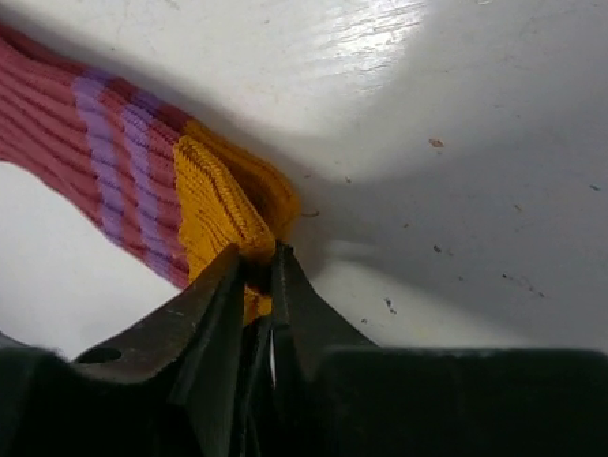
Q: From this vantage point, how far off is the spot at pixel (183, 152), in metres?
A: 0.143 metres
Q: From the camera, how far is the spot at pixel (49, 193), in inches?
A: 9.9 inches
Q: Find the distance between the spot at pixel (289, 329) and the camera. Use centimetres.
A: 8.8 centimetres
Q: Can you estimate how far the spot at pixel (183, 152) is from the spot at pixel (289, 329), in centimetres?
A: 7.3 centimetres
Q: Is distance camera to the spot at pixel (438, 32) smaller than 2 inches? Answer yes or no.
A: no
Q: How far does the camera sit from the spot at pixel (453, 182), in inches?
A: 4.5 inches
